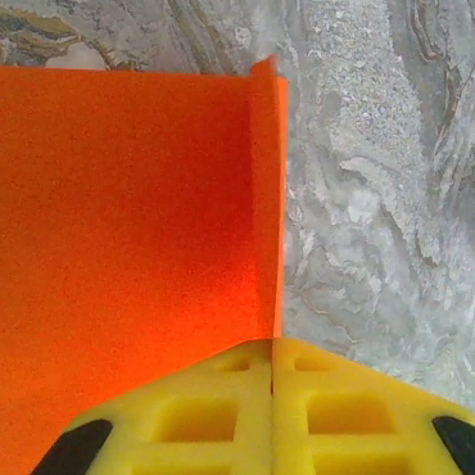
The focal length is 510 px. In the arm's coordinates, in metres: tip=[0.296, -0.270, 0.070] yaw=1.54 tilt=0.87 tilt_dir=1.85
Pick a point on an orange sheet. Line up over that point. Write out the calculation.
Orange sheet: at (121, 191)
Where the gripper would land: (124, 292)
Error right in the image ≈ 0.001 m
Error up in the image ≈ 0.025 m
Image right, in the arm's axes = (cos(yaw), sin(yaw)) = (cos(1.54), sin(1.54)) = (0.031, 1.000)
Image up, in the arm's axes = (-sin(yaw), cos(yaw)) = (-1.000, 0.031)
Move = error right × image right + error up × image up = 0.001 × (0.031, 1.000) + 0.025 × (-1.000, 0.031) = (-0.025, 0.002) m
Goal = tip + move = (0.296, -0.270) + (-0.025, 0.002) = (0.271, -0.268) m
Length of the move = √((-0.025)² + 0.002²) = 0.025 m
Lined up before moving (within 0.02 m)? 0.025 ≥ 0.02, so no
